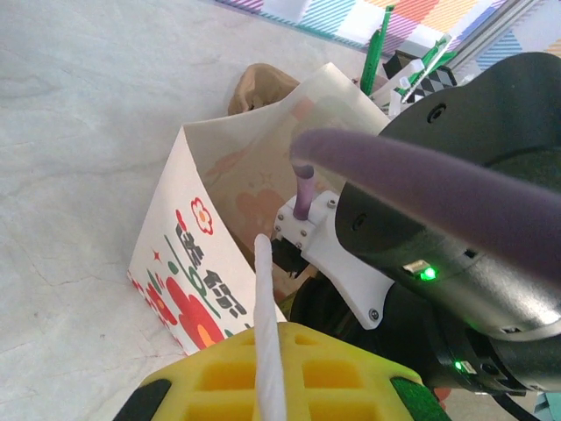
Operator: Estimate how far from the lens the surface at x=380, y=305 is. Tell me briefly.
Robot: In camera coordinates, the surface at x=380, y=305 has a depth of 17.9 centimeters.
Operator: depth check: the surface at x=507, y=135 beyond the surface at x=93, y=80?
Robot: No.
Operator: The surface at x=134, y=371 is how far from the camera? Tell me briefly.
Robot: Seen from the camera, the surface at x=134, y=371 lies at a depth of 32.6 centimeters.
